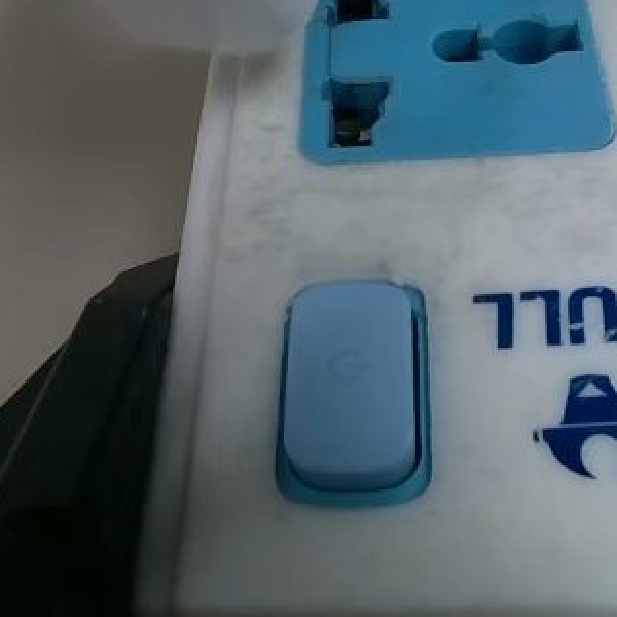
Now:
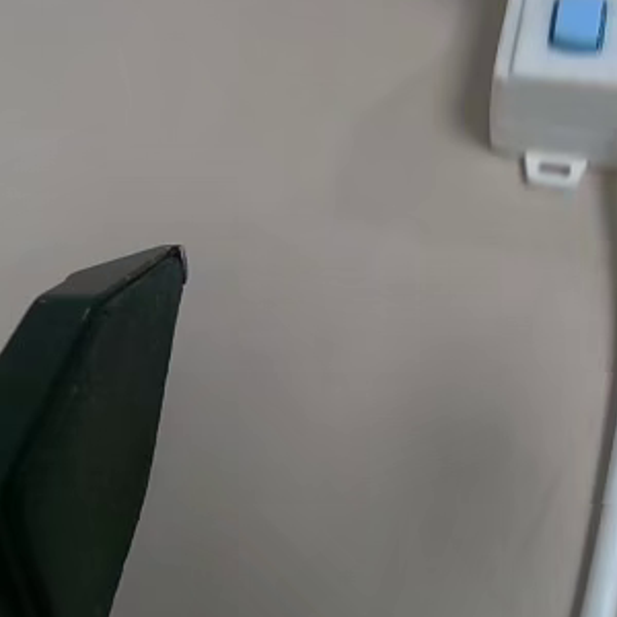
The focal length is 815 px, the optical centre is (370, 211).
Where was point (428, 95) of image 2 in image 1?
hidden
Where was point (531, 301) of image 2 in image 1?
out of view
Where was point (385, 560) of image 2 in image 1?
out of view
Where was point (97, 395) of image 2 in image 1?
on the gripper
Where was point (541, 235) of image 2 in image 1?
out of view
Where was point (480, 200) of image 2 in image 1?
out of view
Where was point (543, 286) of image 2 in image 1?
out of view
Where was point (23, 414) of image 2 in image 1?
on the gripper
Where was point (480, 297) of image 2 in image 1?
out of view
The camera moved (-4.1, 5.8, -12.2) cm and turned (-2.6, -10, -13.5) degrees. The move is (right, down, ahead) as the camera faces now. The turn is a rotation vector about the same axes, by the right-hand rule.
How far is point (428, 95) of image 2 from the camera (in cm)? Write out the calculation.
In image 1: hidden, so can't triangulate
Depth ≈ 23.8 cm
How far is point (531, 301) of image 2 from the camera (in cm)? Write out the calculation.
In image 1: out of view, so can't triangulate
Depth ≈ 20.3 cm
